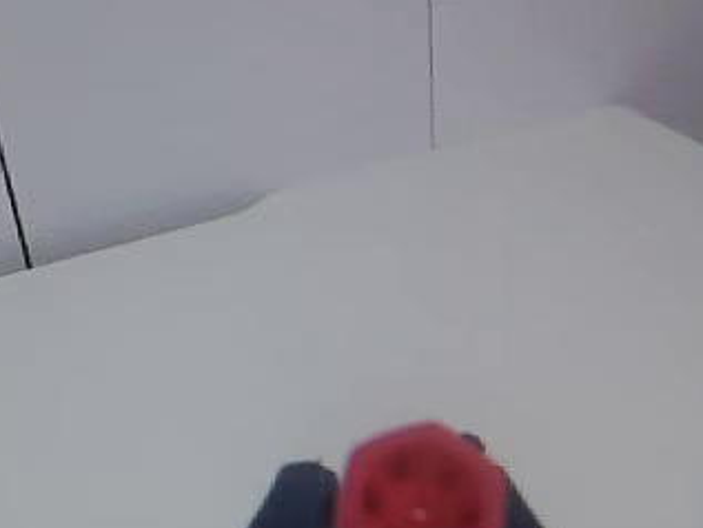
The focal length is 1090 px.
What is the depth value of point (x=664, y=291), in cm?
Around 83 cm

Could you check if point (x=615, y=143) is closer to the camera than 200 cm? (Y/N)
Y

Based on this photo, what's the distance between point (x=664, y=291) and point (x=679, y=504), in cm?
Around 23 cm

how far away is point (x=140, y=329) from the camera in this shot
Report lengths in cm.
Around 83 cm

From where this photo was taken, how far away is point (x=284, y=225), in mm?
Around 959 mm

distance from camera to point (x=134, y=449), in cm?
Around 72 cm

